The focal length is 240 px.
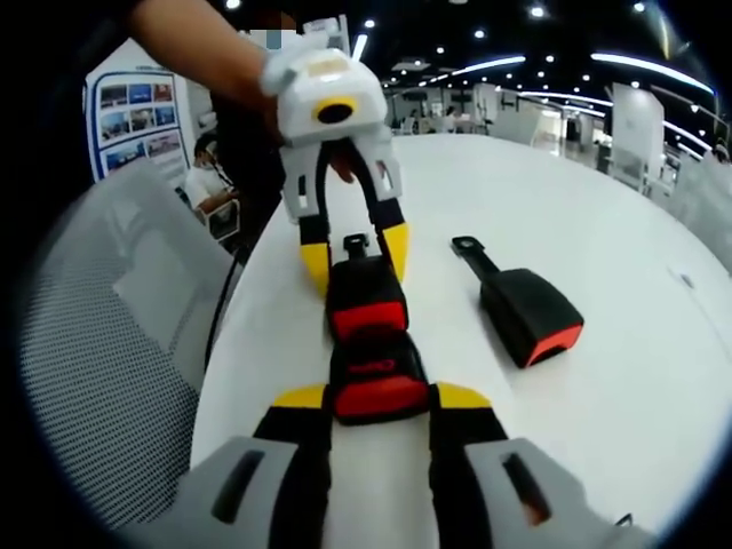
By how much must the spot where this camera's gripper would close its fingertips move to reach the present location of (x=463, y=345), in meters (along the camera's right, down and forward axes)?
(0.055, -0.019, 0.020)

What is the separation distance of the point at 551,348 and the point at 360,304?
0.403 ft

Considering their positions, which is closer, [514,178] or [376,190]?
[376,190]

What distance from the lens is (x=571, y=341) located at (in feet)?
0.369

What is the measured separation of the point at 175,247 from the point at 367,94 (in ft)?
0.735

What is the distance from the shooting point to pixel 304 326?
17.7cm

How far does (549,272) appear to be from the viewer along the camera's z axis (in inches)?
7.43

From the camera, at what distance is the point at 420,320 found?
16.9 cm

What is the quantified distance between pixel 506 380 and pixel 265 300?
0.669 ft

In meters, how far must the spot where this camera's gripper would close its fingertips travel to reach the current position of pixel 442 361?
0.042

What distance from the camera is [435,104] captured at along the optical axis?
179.40 inches

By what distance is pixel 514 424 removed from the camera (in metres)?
0.097

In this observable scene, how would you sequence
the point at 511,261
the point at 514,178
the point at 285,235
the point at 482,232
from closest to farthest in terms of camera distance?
the point at 511,261 → the point at 482,232 → the point at 285,235 → the point at 514,178

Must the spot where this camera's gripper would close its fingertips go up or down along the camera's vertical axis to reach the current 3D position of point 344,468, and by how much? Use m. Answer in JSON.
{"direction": "down", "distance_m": 0.033}

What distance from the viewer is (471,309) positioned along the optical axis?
0.170m

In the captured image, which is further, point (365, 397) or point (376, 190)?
point (376, 190)

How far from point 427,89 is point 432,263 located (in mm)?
6341

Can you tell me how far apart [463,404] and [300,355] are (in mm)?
114

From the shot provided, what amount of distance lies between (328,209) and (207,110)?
7.350ft

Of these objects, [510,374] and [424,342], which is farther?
[424,342]

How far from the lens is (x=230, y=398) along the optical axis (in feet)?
0.421

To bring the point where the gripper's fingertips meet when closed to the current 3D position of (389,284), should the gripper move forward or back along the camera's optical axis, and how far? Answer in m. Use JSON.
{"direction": "forward", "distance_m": 0.033}

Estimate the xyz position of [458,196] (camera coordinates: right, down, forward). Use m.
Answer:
(0.138, -0.137, 0.361)

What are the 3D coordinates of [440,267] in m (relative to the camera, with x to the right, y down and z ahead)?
(0.062, -0.012, 0.216)

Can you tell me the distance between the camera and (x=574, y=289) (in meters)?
0.166

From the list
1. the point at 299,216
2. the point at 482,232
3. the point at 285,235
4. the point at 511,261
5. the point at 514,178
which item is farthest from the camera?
the point at 514,178

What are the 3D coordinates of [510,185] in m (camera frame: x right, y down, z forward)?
(0.272, -0.187, 0.397)
